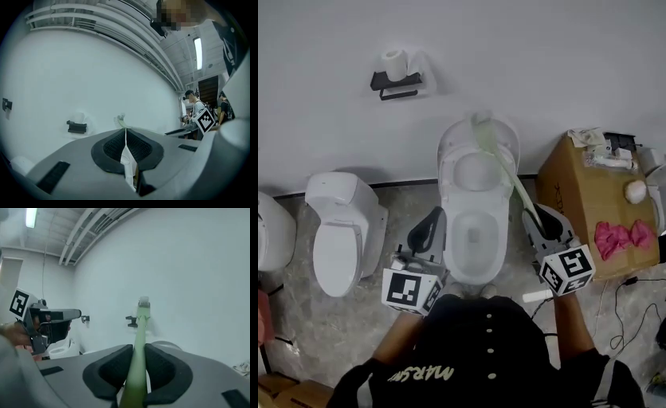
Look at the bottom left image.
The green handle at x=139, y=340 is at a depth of 12cm.
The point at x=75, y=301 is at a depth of 208cm.
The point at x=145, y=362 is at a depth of 10cm.
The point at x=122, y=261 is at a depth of 93cm.
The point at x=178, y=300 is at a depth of 54cm.
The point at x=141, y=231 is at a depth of 72cm.
